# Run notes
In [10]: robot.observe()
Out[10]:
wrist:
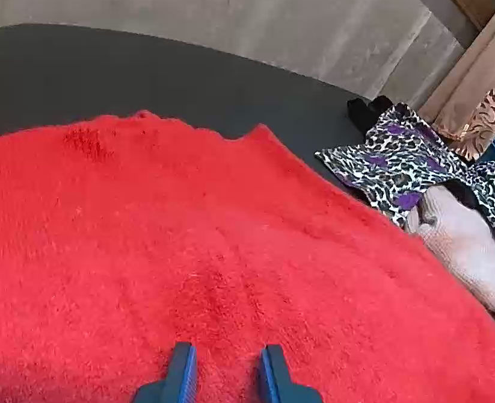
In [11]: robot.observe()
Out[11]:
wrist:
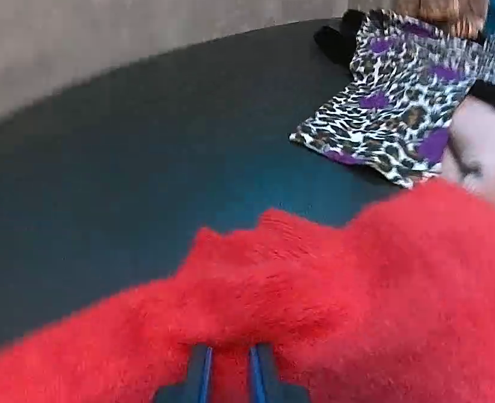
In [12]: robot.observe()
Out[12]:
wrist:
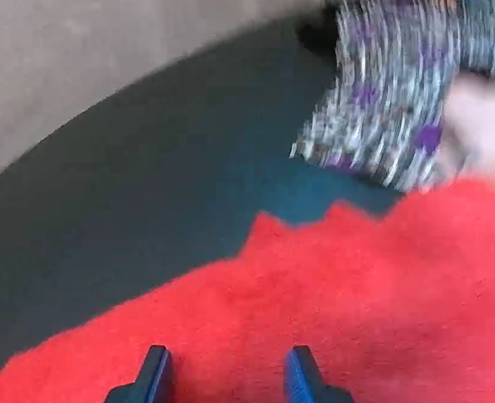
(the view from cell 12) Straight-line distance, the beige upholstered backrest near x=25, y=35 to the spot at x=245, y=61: 10 in.
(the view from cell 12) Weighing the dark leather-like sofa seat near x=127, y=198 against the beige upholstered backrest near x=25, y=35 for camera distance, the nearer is the dark leather-like sofa seat.
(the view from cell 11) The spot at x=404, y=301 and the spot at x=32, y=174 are 10 in apart.
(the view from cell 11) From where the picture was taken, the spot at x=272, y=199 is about 9 in away.
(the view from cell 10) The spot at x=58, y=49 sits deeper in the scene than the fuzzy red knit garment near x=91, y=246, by 6 in.
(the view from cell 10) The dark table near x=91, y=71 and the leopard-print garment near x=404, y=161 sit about 13 in from each other.
